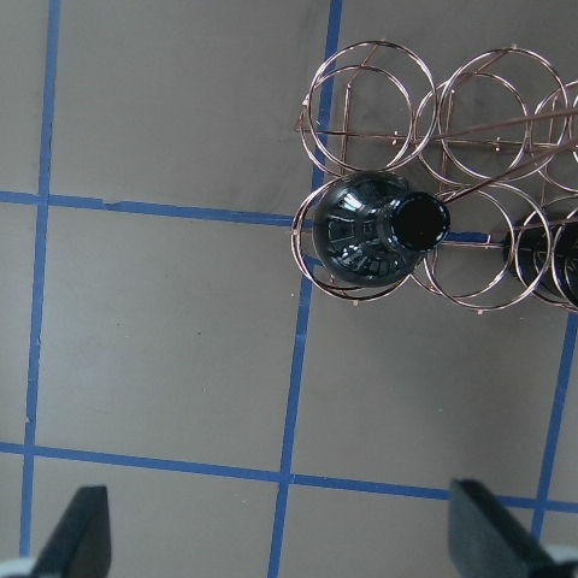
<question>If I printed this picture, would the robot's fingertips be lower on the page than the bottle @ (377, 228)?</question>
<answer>Yes.</answer>
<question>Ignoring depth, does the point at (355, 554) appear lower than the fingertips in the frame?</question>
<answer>Yes.</answer>
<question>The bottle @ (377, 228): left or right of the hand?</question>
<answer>Right.</answer>
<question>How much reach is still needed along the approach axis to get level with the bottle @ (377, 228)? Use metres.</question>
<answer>About 0.119 m.</answer>
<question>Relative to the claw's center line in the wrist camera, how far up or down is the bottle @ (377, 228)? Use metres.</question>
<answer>Up: 0.078 m.</answer>
